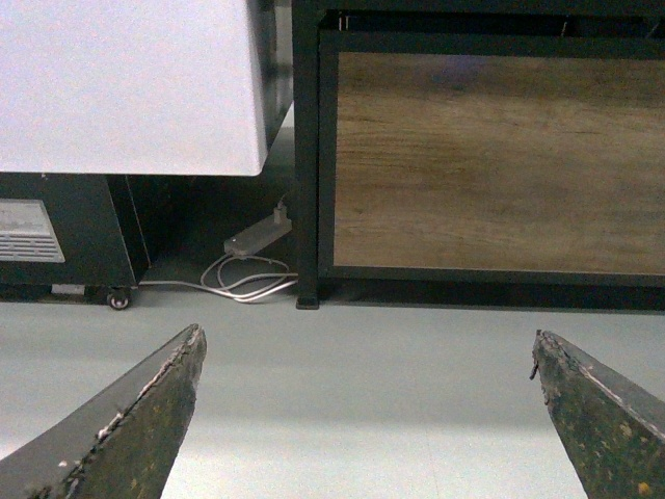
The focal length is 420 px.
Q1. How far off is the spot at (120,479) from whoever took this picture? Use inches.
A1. Maybe 2.7 in.

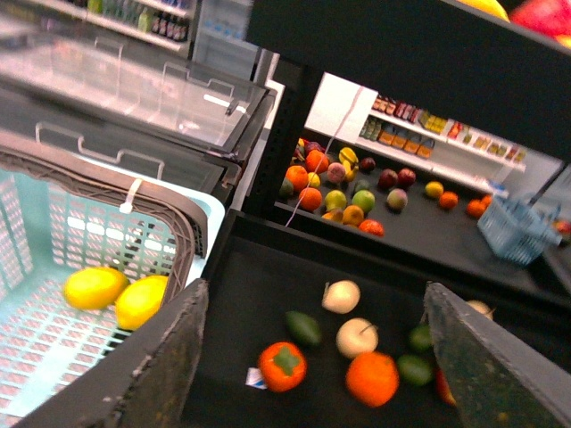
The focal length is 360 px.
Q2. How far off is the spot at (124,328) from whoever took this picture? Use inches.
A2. Maybe 18.7 in.

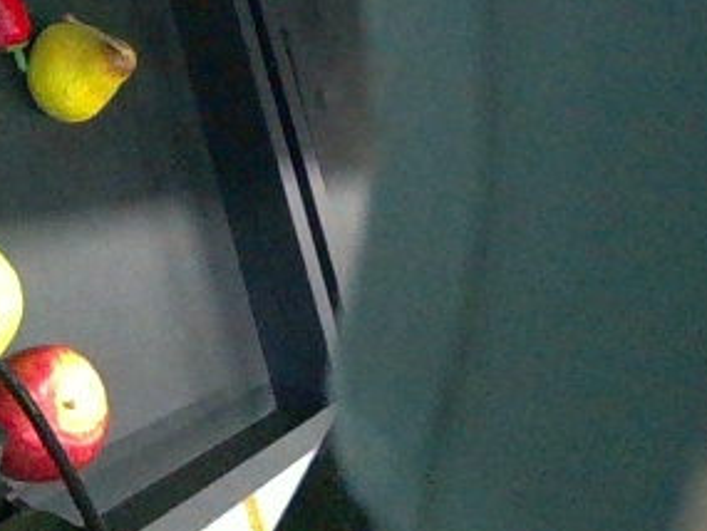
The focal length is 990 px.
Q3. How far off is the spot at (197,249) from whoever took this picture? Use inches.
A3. Maybe 34.0 in.

